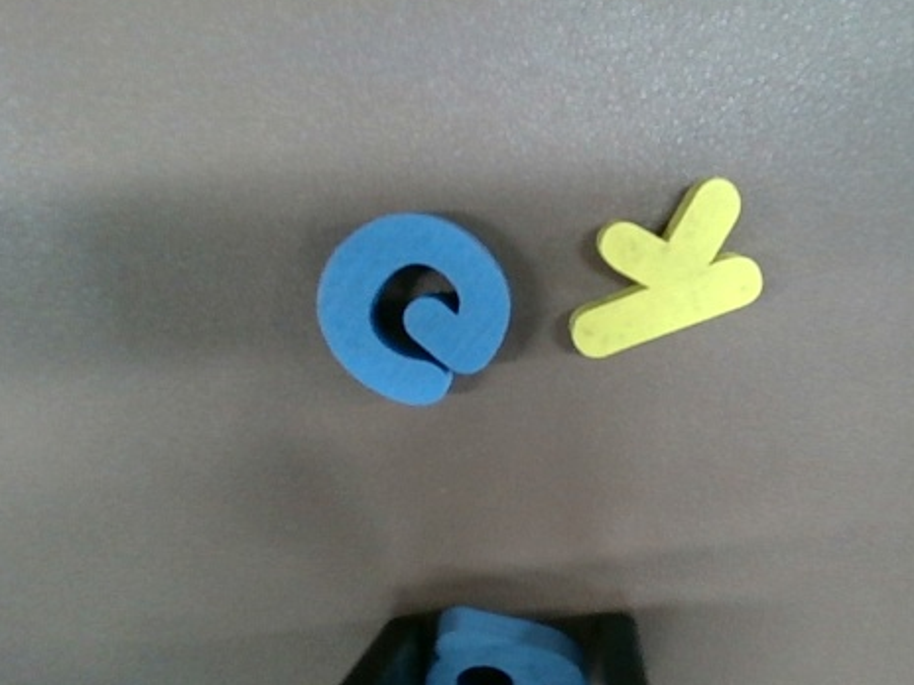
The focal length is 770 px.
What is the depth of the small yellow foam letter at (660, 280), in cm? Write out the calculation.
Actual size: about 1.9 cm
Endpoints: (641, 226), (678, 330)
Size in the image = sqrt((678 - 641)^2 + (330 - 226)^2) = 110 px
Distance = focal length * actual size / size in the image = 770 * 1.9 / 110 = 13.3 cm
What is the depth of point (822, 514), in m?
0.148
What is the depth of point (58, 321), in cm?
13.4
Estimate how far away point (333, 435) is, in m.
0.141
